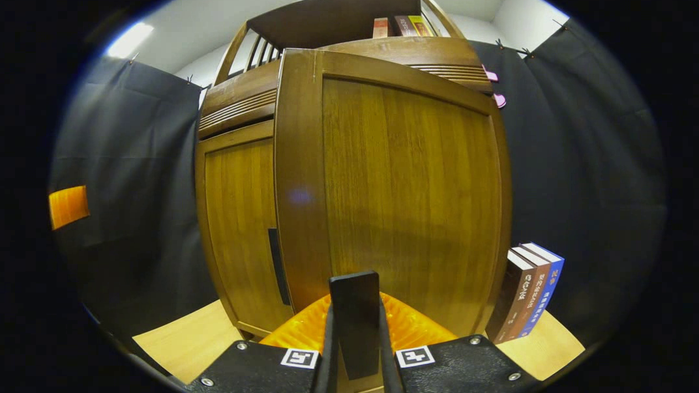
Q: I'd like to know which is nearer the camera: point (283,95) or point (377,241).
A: Point (283,95).
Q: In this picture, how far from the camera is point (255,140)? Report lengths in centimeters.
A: 31.8 centimeters.
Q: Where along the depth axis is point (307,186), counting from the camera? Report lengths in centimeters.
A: 14.1 centimeters.
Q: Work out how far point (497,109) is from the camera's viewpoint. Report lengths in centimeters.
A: 21.1 centimeters.
